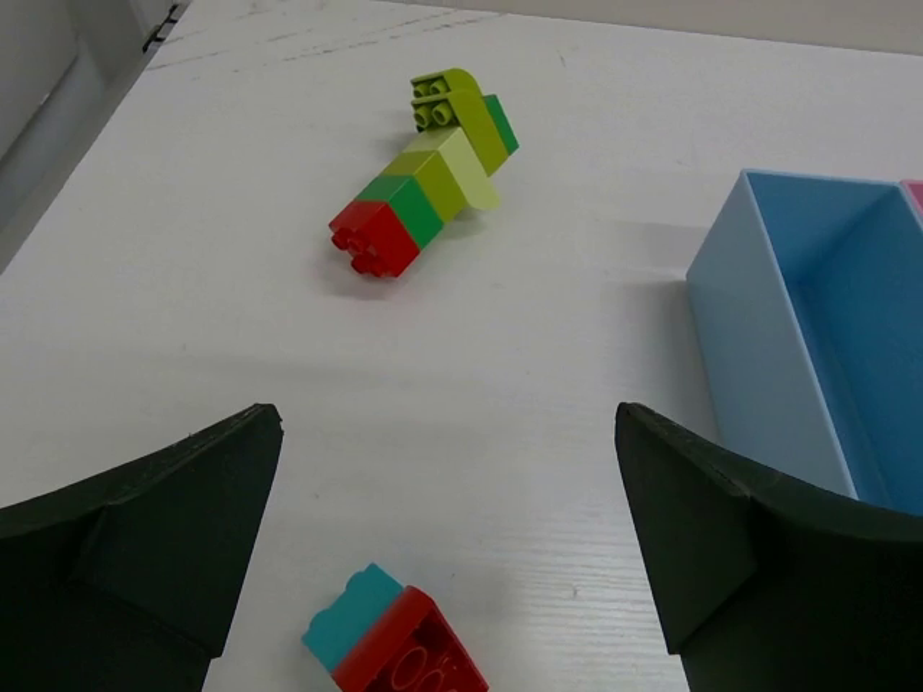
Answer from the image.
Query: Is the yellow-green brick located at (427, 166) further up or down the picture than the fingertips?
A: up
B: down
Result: A
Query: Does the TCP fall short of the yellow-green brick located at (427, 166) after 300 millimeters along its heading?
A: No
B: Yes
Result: A
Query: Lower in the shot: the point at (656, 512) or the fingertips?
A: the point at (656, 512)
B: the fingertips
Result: A
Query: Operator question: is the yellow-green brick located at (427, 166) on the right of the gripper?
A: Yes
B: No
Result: B
